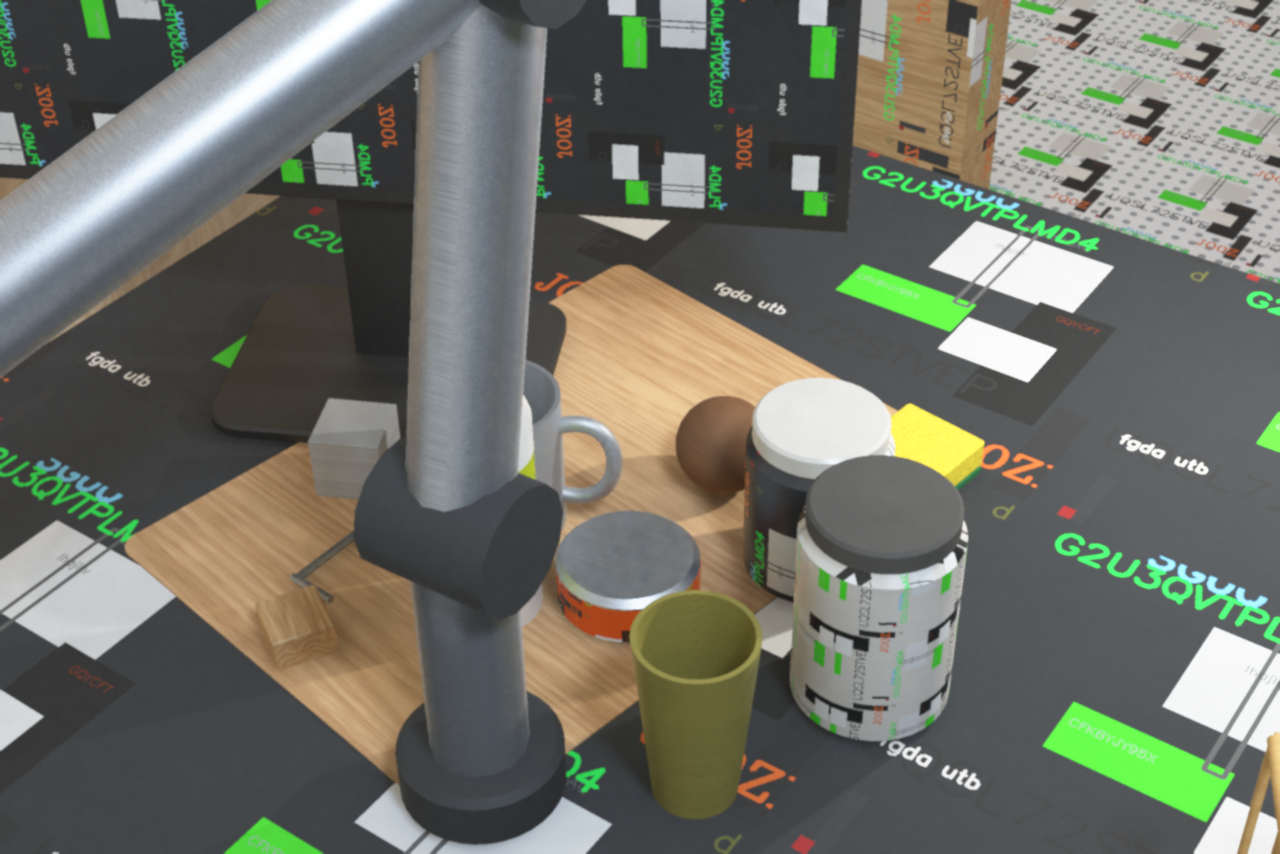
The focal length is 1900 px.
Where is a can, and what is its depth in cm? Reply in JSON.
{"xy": [622, 570], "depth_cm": 109.6}
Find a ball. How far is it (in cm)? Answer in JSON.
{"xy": [715, 443], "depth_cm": 116.1}
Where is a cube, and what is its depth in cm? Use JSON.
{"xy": [350, 444], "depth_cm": 117.4}
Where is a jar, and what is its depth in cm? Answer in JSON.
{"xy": [877, 597], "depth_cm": 96.5}
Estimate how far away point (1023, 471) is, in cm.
121.6
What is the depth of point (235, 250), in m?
1.431
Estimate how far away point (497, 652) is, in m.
0.927
